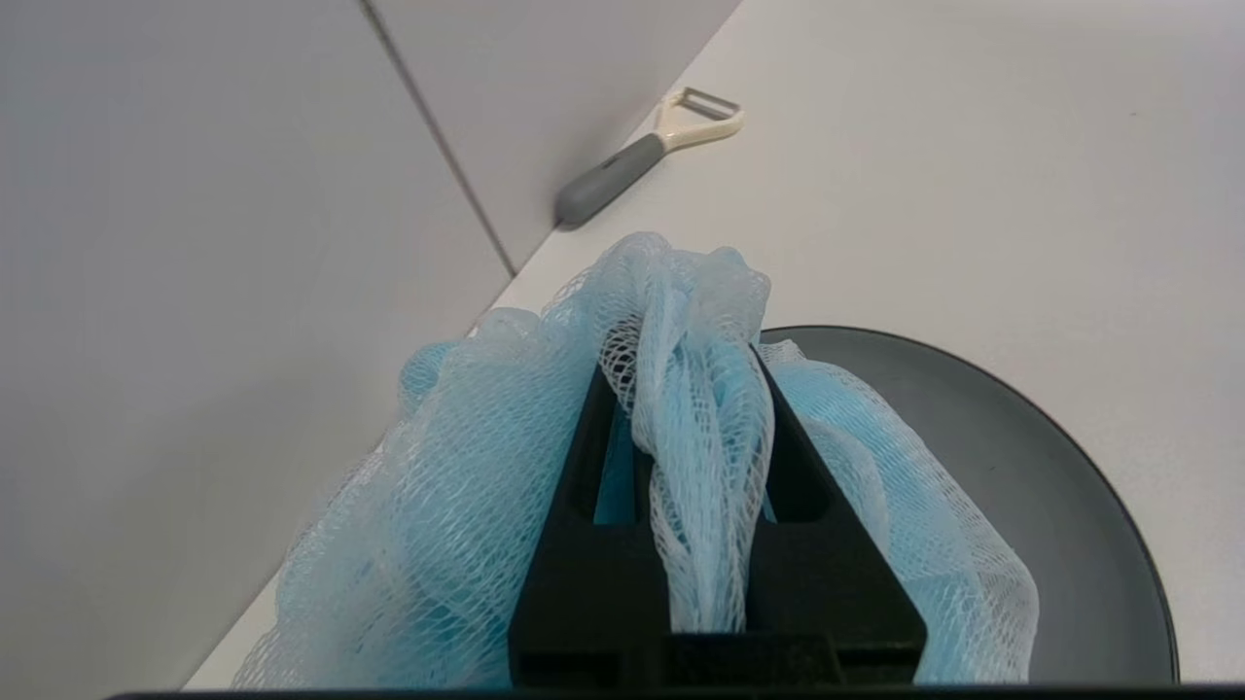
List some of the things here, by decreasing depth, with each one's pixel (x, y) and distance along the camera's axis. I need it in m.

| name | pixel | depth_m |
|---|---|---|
| vegetable peeler | [582, 198] | 0.400 |
| dark gray plate | [1105, 617] | 0.222 |

